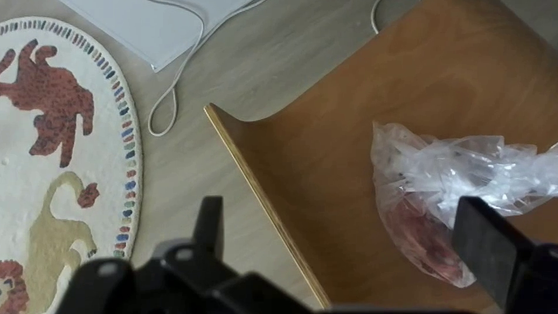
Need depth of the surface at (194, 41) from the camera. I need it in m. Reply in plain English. 1.37 metres from the camera.
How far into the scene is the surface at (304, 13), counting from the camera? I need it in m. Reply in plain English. It's 1.28 metres away.
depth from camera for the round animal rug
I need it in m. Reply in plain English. The round animal rug sits about 1.46 metres away.
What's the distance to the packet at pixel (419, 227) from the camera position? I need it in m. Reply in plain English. The packet at pixel (419, 227) sits about 0.45 metres away.
